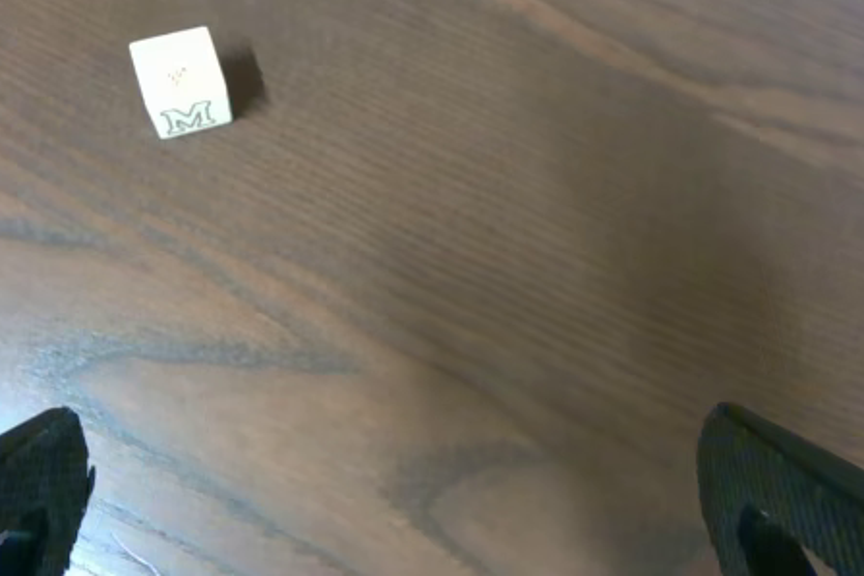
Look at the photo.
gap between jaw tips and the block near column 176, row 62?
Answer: 19.0 centimetres
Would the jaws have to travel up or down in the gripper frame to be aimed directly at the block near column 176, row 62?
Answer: up
